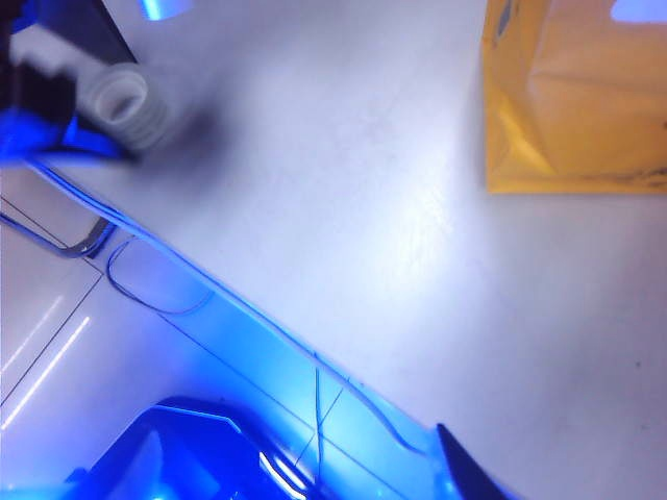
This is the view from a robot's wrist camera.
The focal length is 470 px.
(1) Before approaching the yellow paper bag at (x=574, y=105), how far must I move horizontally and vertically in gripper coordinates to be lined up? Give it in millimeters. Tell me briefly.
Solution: Go 81 millimeters to the right and 42 millimeters up.
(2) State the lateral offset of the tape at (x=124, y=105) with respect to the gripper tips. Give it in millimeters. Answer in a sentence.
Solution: In the left-right direction, the tape at (x=124, y=105) is displaced from the claw by 119 millimeters to the left.
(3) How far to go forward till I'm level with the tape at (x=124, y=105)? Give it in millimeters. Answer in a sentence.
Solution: The fingertips would come level with the tape at (x=124, y=105) after a forward move of 212 millimeters.
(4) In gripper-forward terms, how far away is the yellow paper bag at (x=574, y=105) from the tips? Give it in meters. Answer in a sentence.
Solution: The fingertips would come level with the yellow paper bag at (x=574, y=105) after a forward move of 0.090 meters.
